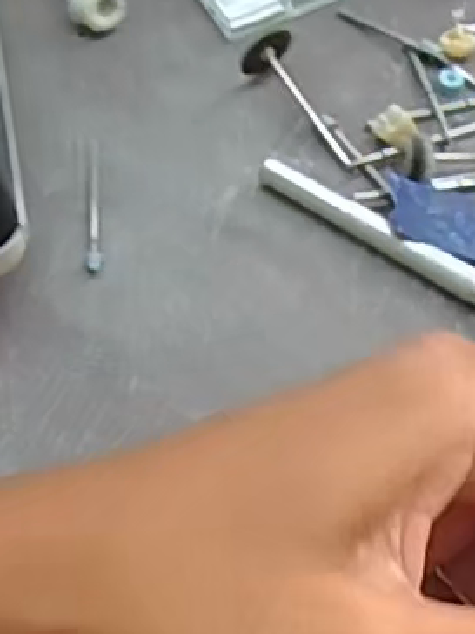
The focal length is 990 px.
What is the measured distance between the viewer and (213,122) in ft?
0.95

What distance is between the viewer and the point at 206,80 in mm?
300

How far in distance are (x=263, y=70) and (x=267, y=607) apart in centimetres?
18.9

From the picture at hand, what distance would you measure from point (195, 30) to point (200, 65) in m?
0.01

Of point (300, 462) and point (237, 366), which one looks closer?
point (300, 462)

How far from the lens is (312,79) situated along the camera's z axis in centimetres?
29.6

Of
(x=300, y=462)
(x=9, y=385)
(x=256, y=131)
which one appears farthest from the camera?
(x=256, y=131)

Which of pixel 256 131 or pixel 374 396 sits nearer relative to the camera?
pixel 374 396

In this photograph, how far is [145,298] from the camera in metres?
0.26

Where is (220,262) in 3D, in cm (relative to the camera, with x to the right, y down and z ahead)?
(-0.5, -1.4, 26.4)

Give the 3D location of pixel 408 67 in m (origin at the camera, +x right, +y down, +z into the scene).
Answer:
(0.050, -0.074, 0.299)

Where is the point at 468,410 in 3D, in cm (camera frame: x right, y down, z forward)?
(3.9, 1.6, 16.6)

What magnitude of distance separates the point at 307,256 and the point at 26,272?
74mm

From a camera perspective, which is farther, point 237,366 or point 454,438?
point 237,366

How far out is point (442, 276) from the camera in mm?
255

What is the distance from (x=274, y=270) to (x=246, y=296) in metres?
0.01

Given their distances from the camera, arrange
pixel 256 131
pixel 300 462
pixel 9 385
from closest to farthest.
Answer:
pixel 300 462 < pixel 9 385 < pixel 256 131

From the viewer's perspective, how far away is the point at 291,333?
0.25 metres

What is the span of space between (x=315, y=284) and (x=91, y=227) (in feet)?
0.21

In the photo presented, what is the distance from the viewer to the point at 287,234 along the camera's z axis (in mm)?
268

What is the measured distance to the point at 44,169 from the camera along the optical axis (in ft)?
0.92

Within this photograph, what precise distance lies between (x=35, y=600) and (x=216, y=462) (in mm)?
36

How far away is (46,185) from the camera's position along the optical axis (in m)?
0.28
